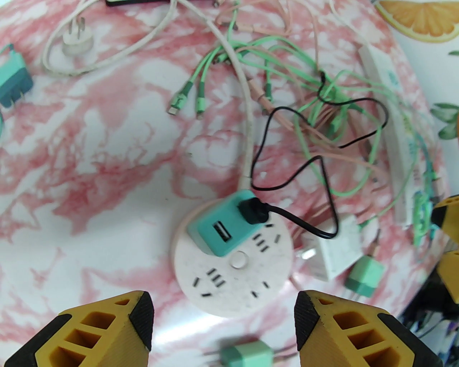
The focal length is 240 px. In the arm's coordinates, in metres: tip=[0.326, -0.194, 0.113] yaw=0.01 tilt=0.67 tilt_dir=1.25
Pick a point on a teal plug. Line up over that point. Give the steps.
Teal plug: at (224, 229)
Where the gripper would land: (182, 263)
Offset right in the image ~ 0.017 m
Offset up in the image ~ 0.027 m
Image right, in the arm's axes = (cos(yaw), sin(yaw)) = (cos(0.01), sin(0.01)) = (1.000, 0.010)
Image up, in the arm's axes = (-sin(yaw), cos(yaw)) = (-0.010, 1.000)
Move = offset right * image right + offset up * image up = 0.017 * (1.000, 0.010) + 0.027 * (-0.010, 1.000) = (0.017, 0.027) m
New position = tip + move = (0.326, -0.194) + (0.017, 0.027) = (0.343, -0.167) m
Length of the move = sqrt(0.017**2 + 0.027**2) = 0.032 m
Lined up before moving (within 0.02 m)? 0.032 >= 0.02, so no
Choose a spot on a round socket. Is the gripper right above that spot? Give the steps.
Round socket: at (233, 283)
Where the gripper would land: (182, 263)
Offset right in the image ~ 0.041 m
Offset up in the image ~ -0.018 m
Image right, in the arm's axes = (cos(yaw), sin(yaw)) = (cos(0.01), sin(0.01)) = (1.000, 0.010)
Image up, in the arm's axes = (-sin(yaw), cos(yaw)) = (-0.010, 1.000)
Move = offset right * image right + offset up * image up = 0.041 * (1.000, 0.010) + (-0.018) * (-0.010, 1.000) = (0.041, -0.018) m
New position = tip + move = (0.326, -0.194) + (0.041, -0.018) = (0.367, -0.212) m
Length of the move = sqrt(0.041**2 + (-0.018)**2) = 0.045 m
Lined up (within 0.02 m)? 0.045 >= 0.02, so no
